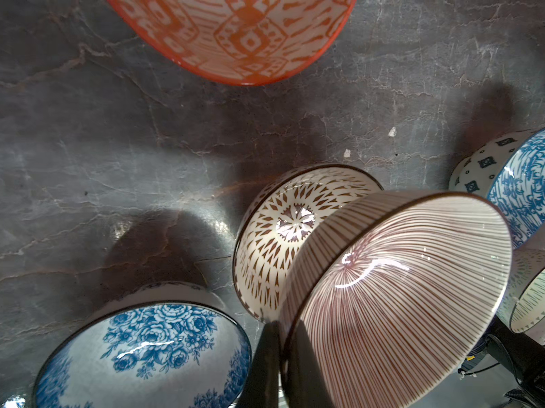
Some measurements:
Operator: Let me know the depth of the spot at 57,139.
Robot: 137 mm.
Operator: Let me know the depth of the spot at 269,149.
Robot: 174 mm.
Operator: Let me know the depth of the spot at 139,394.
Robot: 178 mm.
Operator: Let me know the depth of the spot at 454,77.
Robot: 201 mm.
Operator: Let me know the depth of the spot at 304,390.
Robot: 61 mm.
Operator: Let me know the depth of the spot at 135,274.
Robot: 176 mm.
